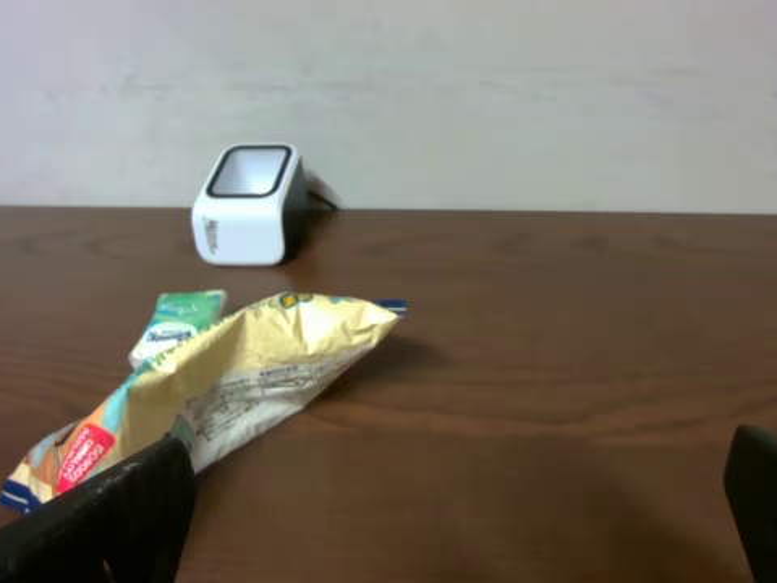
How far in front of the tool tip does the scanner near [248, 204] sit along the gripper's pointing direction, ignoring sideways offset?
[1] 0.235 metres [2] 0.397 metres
2
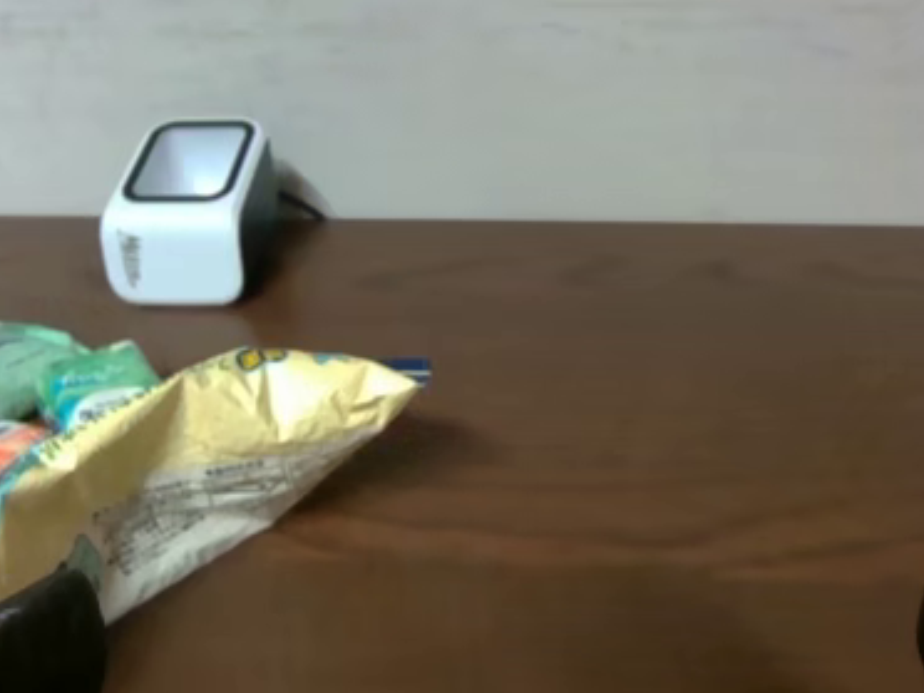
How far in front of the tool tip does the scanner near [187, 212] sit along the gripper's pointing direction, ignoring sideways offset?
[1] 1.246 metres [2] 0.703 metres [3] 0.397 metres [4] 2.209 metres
3
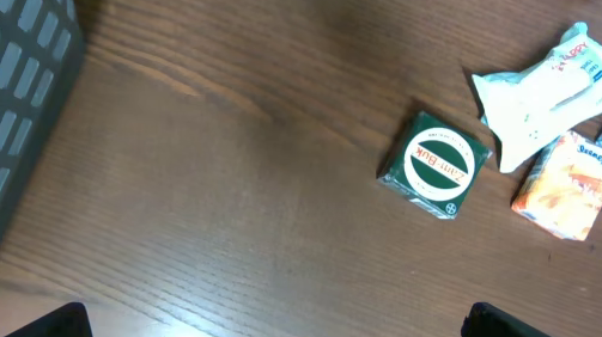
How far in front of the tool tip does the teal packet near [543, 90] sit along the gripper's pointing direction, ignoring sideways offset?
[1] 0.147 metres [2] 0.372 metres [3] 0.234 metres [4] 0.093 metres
3
